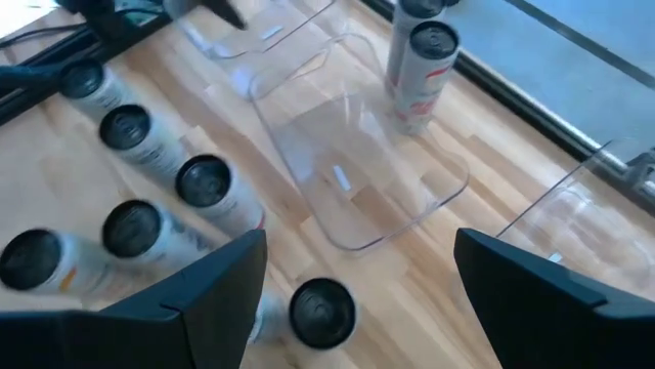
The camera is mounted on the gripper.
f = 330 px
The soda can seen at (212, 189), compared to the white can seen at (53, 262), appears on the right side in the image.
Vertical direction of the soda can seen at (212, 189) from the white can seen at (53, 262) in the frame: up
